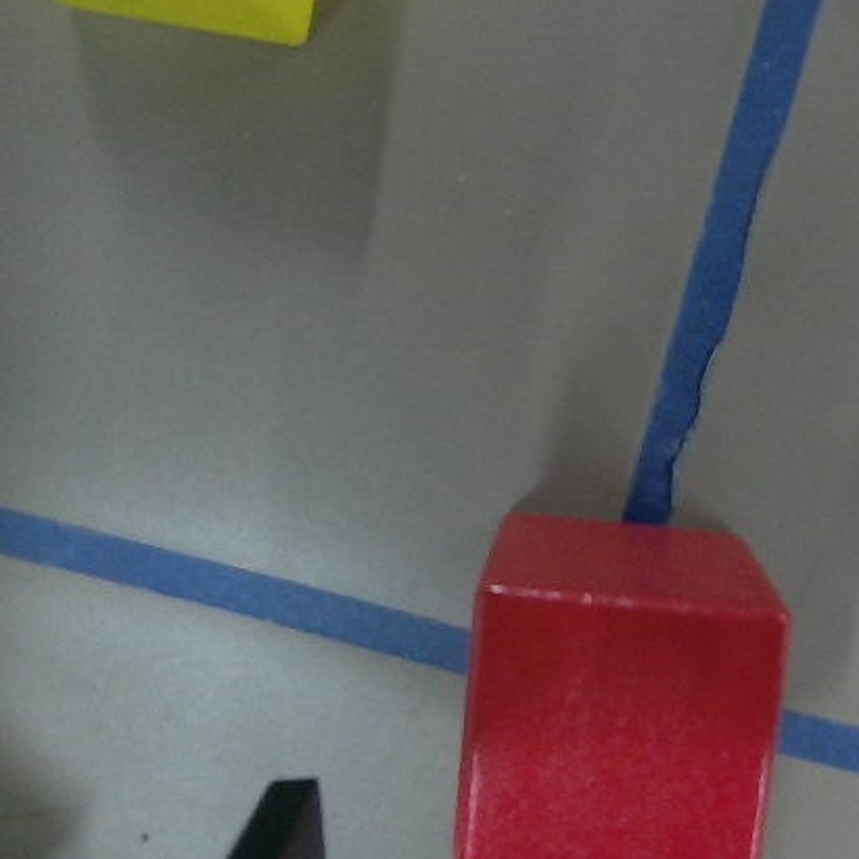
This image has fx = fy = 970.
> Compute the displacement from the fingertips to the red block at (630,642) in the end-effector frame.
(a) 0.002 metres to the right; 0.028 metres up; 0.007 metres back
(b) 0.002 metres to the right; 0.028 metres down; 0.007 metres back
a
